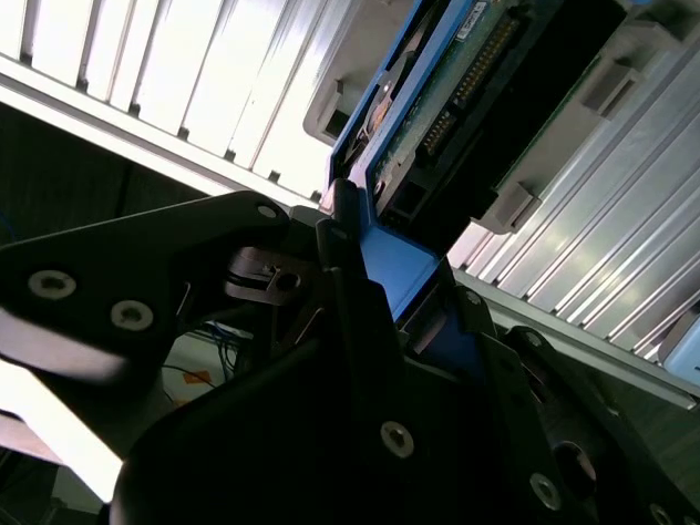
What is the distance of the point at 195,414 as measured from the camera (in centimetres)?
6.3

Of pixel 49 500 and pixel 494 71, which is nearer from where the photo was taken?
pixel 494 71

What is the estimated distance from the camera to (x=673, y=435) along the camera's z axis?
188.9cm

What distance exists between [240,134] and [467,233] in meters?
0.218

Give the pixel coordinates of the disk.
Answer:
(461, 62)

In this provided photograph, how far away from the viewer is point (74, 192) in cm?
125.5

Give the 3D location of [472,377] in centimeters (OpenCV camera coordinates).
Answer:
(2.7, 2.5, 9.6)

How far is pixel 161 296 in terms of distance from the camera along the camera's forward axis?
7.5cm

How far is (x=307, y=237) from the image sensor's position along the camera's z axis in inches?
4.59

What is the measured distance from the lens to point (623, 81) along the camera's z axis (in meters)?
0.308

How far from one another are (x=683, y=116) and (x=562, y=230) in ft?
0.419

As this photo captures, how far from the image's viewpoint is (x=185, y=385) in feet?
4.814

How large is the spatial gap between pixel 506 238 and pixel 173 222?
36.5 centimetres

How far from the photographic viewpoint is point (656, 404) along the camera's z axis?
1783mm

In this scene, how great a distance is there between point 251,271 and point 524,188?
315mm

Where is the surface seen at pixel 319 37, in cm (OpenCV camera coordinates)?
(-2.2, -16.4, 31.6)

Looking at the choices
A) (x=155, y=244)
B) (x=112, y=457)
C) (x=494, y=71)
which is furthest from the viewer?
(x=494, y=71)

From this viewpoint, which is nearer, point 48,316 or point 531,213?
point 48,316
